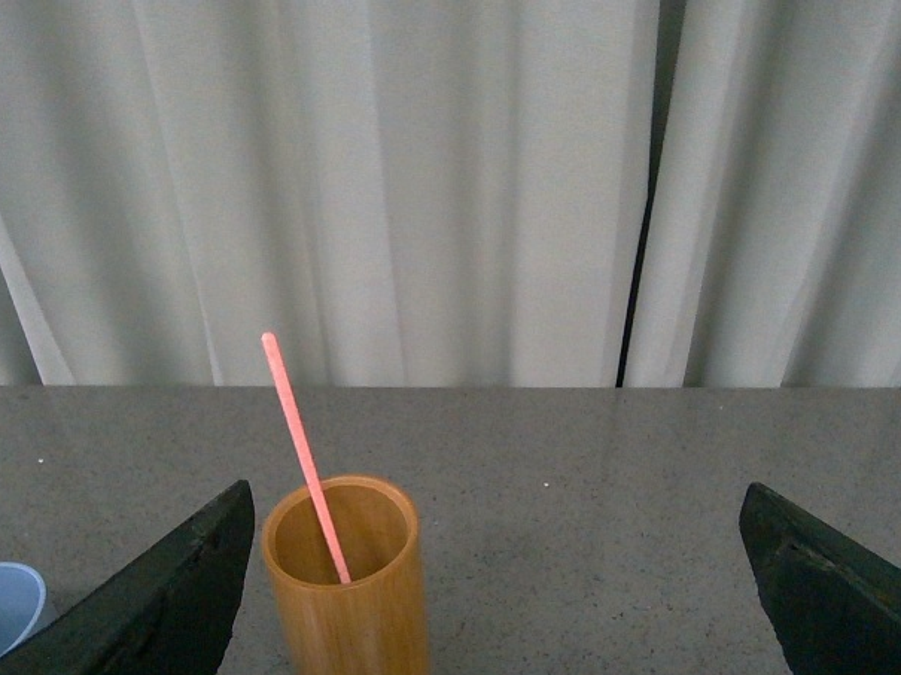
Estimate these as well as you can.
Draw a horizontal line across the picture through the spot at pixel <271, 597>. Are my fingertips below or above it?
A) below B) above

B

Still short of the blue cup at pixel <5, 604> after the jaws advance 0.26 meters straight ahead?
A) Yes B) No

B

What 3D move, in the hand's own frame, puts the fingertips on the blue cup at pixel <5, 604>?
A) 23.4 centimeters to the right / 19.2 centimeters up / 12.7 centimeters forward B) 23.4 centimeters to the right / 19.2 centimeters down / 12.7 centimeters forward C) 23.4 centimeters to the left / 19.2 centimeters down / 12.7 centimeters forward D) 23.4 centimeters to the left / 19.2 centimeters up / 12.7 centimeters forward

C

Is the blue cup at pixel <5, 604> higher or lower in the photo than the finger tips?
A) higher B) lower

B

